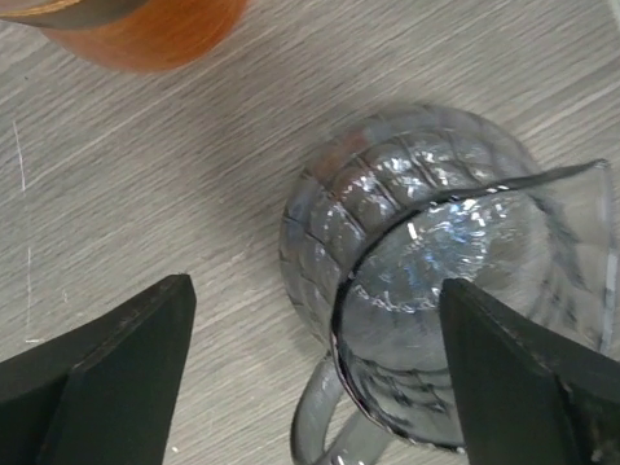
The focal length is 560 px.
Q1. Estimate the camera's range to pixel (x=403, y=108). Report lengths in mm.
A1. 225 millimetres

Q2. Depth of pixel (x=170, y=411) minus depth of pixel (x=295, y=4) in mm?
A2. -87 millimetres

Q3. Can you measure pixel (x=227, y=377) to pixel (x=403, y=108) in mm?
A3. 142 millimetres

